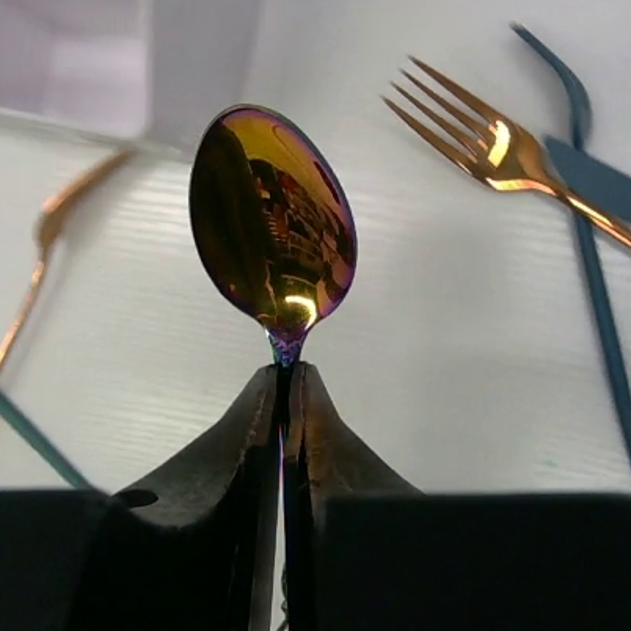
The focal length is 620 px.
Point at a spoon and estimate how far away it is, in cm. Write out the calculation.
Location: (270, 218)
Endpoints: (202, 138), (336, 306)
Apparent size = sqrt((336 - 202)**2 + (306 - 138)**2) = 215 px
Real size ~ 4.8 cm
Distance = focal length * real size / apparent size = 620 * 4.8 / 215 = 13.8 cm
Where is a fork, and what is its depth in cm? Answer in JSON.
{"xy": [493, 148], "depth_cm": 22.9}
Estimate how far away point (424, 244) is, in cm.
24.2
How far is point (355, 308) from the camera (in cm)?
25.1
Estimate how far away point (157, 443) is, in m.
0.280
